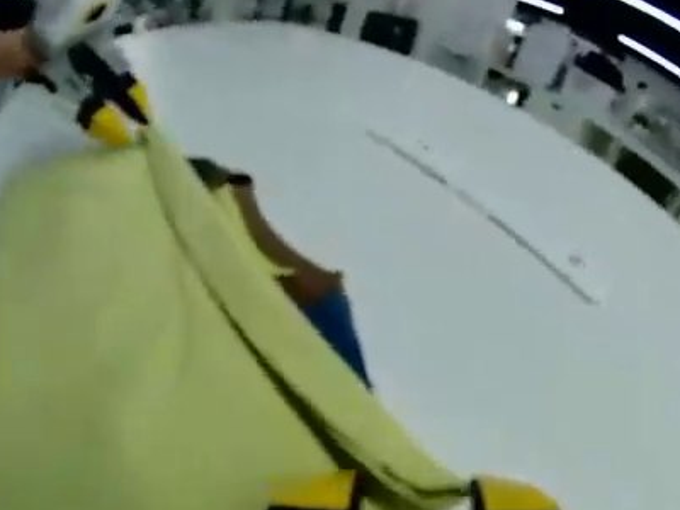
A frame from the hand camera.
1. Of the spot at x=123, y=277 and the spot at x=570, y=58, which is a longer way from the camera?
the spot at x=570, y=58
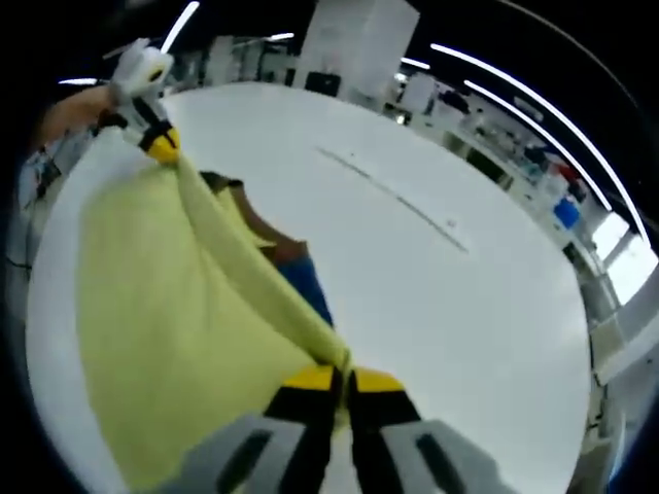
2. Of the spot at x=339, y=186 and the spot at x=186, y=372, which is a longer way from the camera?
the spot at x=339, y=186
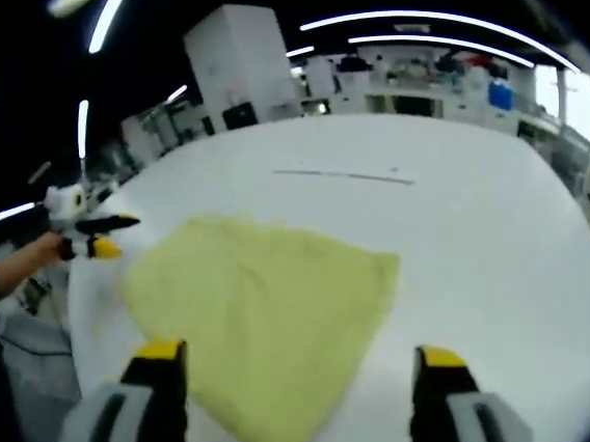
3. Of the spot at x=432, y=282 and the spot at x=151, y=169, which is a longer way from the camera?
the spot at x=151, y=169
